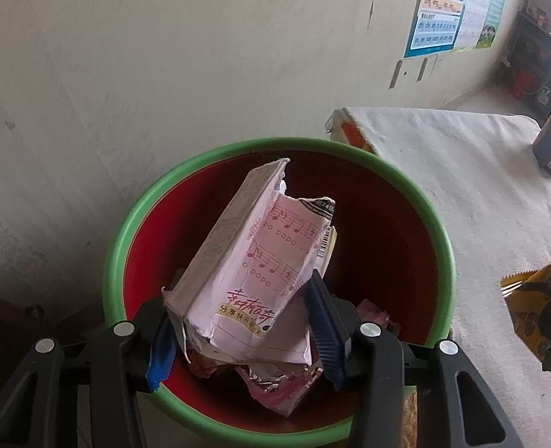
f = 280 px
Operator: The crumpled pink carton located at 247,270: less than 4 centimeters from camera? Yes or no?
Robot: No
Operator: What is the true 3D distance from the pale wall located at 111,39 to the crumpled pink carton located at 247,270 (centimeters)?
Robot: 28.1
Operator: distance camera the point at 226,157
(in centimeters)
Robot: 23.6
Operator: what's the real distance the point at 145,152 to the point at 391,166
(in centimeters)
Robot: 31.1
